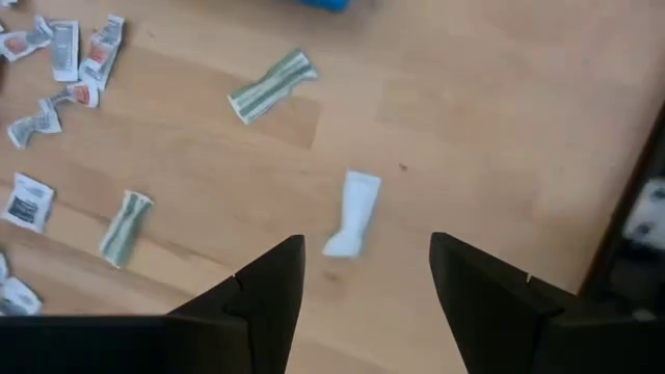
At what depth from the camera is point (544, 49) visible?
0.952ft

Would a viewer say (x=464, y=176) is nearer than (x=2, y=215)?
Yes

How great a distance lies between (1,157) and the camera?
378mm

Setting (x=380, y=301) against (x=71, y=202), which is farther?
(x=71, y=202)

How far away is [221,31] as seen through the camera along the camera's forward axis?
331 mm

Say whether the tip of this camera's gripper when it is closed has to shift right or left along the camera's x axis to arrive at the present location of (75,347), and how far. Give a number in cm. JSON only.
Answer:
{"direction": "left", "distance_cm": 3.8}

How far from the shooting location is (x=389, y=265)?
0.330 meters

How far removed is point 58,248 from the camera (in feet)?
1.249

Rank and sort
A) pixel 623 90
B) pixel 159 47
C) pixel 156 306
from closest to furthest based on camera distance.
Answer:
pixel 623 90 < pixel 159 47 < pixel 156 306

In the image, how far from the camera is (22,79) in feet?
1.198

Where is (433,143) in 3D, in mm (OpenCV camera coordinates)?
(93, -42, 313)

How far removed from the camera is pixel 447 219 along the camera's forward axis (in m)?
0.318

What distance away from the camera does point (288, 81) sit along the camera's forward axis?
32.5 centimetres

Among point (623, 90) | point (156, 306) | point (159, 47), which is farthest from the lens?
point (156, 306)

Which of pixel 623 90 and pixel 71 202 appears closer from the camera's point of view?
pixel 623 90

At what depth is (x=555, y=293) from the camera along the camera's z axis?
0.215ft

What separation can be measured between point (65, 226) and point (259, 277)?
1.374ft

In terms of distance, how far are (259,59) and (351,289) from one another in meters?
0.245

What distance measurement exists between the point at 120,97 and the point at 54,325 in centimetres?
38.9

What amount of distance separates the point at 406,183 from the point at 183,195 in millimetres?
231

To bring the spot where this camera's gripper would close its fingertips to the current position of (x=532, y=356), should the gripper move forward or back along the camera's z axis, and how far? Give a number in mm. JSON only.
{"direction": "back", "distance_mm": 50}

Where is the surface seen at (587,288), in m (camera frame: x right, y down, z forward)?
(0.226, 0.089, 0.297)

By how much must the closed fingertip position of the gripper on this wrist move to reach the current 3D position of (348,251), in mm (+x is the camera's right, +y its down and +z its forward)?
(4, 44, 225)

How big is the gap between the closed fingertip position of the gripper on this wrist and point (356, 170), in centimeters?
21.9

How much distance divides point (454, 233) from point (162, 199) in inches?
11.85

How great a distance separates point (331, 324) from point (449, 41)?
0.969ft

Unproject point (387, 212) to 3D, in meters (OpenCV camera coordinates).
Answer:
(0.051, 0.023, 0.325)
